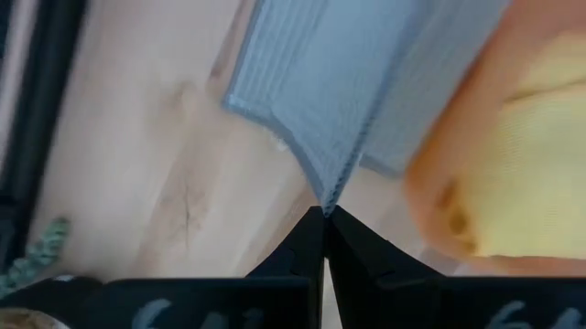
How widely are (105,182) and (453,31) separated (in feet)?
0.970

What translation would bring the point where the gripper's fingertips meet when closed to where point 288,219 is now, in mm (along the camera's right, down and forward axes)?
(-16, 26, 146)

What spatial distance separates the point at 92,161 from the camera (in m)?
0.244

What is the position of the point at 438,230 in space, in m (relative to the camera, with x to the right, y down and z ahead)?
(0.100, 0.045, 0.208)

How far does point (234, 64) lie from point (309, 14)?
0.064 meters

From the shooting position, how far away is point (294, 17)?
205 mm

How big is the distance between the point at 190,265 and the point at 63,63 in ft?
0.627

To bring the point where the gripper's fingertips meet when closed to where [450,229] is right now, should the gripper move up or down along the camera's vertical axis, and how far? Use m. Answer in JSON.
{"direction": "down", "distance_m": 0.025}

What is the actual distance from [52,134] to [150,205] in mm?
94

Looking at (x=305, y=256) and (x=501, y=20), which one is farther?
(x=501, y=20)

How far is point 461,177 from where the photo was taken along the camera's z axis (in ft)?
0.659

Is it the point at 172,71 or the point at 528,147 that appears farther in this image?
the point at 172,71

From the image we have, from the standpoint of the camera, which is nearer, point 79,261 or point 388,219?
point 388,219

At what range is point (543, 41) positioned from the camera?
18.8 cm

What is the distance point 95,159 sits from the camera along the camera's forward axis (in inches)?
9.58

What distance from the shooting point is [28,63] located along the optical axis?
8.08 inches

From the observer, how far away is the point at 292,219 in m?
0.255

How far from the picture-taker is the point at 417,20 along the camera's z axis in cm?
20.4

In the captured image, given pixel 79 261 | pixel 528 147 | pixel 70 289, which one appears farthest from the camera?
pixel 79 261

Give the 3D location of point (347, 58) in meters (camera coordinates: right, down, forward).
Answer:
(0.036, -0.076, 0.208)

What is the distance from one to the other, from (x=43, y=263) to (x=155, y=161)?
0.149m

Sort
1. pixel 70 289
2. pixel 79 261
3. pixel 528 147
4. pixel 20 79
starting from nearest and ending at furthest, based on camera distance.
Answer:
pixel 528 147 → pixel 20 79 → pixel 70 289 → pixel 79 261

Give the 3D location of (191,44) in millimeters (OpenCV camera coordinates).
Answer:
(-76, -90, 214)

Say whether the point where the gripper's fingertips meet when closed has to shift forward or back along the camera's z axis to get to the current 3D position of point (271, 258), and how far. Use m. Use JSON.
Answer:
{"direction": "back", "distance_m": 0.043}

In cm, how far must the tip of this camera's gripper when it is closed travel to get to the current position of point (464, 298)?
7.5

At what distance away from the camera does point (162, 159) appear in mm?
242

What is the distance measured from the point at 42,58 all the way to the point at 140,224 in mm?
144
